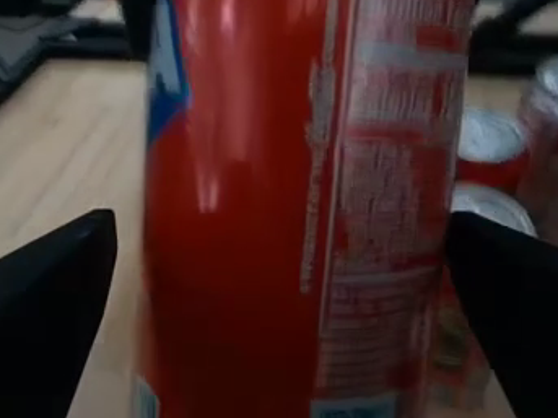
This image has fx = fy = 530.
<question>From the camera's view, which side of the orange aluminium can at x=316, y=10 faces away from the red can at x=492, y=140, left or right, so a sideways reach there won't hit the red can at x=492, y=140?</question>
<answer>Left</answer>
<question>If the orange aluminium can at x=316, y=10 were spun around to face directly away from the red can at x=492, y=140, which side of the picture would it be facing, left or right?</question>
<answer>Left</answer>
